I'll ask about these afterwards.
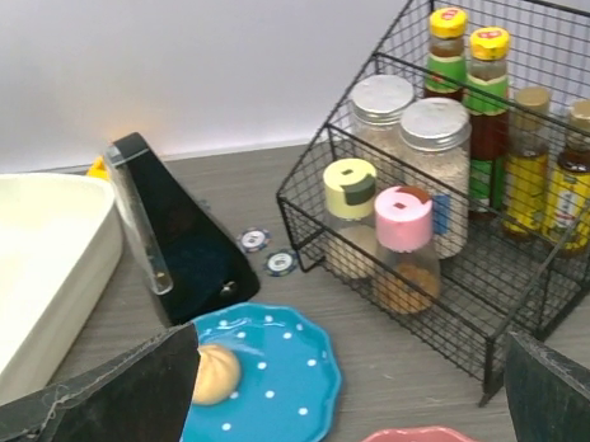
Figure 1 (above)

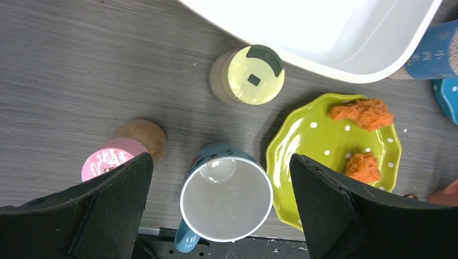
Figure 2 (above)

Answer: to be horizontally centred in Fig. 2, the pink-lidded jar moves right.
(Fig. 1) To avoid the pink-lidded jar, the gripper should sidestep left.
